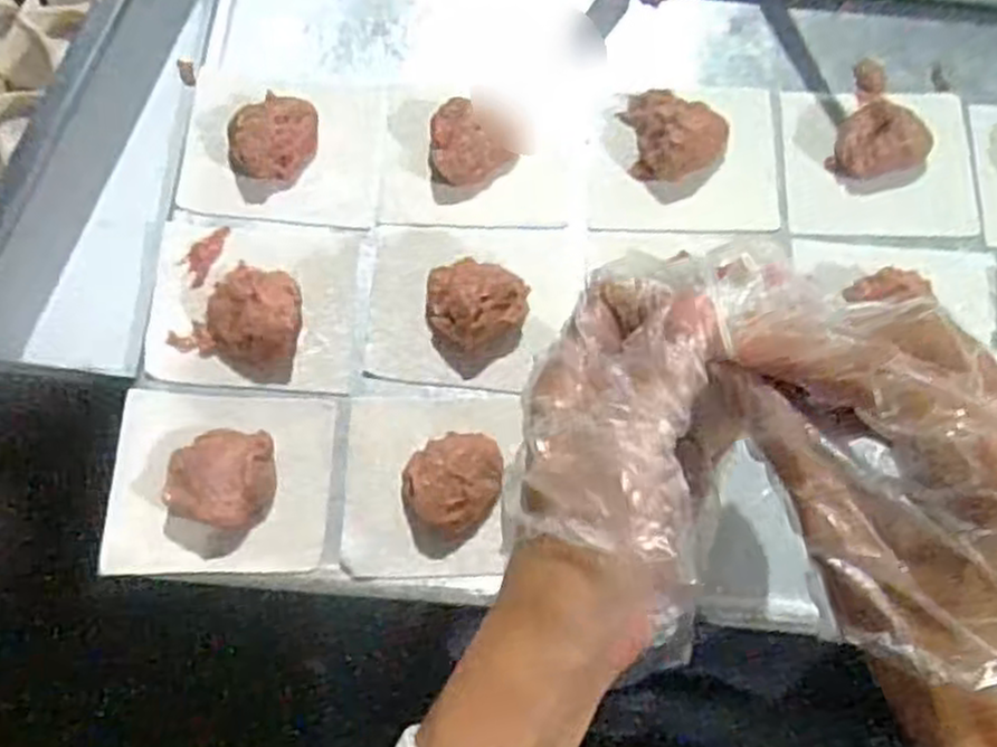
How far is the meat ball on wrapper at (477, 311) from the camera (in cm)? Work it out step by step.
Edges: (425, 305), (528, 305)
Real span ≈ 4.3 cm
Span in pixels = 528 - 425 = 103 px
Focal length ≈ 880 px
Depth = focal length × real span / span in pixels = 880 × 4.3 / 103 = 36.7 cm
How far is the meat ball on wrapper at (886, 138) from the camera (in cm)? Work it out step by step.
Edges: (834, 142), (933, 142)
Real span ≈ 4.4 cm
Span in pixels = 933 - 834 = 99 px
Depth = focal length × real span / span in pixels = 880 × 4.4 / 99 = 39.1 cm
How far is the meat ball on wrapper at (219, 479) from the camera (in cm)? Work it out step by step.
Edges: (165, 479), (276, 479)
Real span ≈ 4.4 cm
Span in pixels = 276 - 165 = 111 px
Depth = focal length × real span / span in pixels = 880 × 4.4 / 111 = 34.9 cm
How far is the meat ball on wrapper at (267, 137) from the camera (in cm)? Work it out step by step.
Edges: (270, 91), (270, 181)
Real span ≈ 4.0 cm
Span in pixels = 181 - 91 = 90 px
Depth = focal length × real span / span in pixels = 880 × 4.0 / 90 = 39.1 cm
